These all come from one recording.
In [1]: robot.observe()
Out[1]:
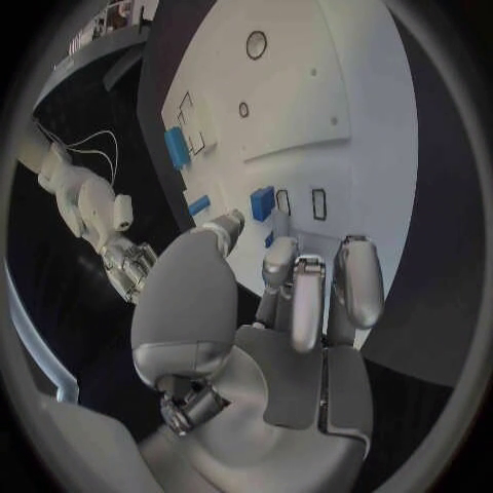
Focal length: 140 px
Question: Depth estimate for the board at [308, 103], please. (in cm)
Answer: around 7.5 cm

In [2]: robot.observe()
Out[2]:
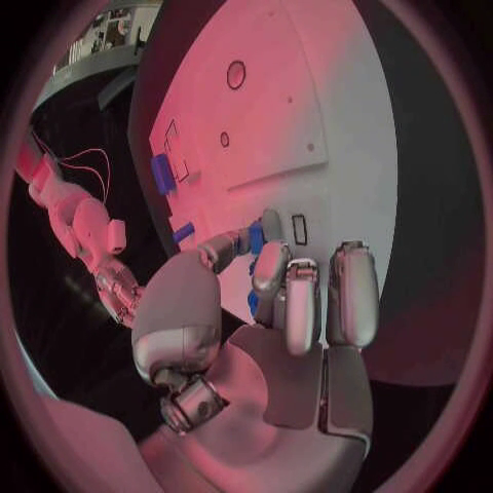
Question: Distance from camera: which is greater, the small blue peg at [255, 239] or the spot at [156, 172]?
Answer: the spot at [156, 172]

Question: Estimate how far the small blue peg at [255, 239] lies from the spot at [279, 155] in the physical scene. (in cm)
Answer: around 6.5 cm

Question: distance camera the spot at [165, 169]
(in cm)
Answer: around 21.8 cm

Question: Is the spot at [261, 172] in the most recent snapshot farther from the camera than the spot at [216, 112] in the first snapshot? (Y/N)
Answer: N

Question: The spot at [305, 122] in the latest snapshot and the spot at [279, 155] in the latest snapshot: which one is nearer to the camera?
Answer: the spot at [305, 122] in the latest snapshot

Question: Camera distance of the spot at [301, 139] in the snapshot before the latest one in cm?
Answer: around 9.4 cm

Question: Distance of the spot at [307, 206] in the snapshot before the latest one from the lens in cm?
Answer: around 12.3 cm

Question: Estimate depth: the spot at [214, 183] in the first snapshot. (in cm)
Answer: around 21.9 cm

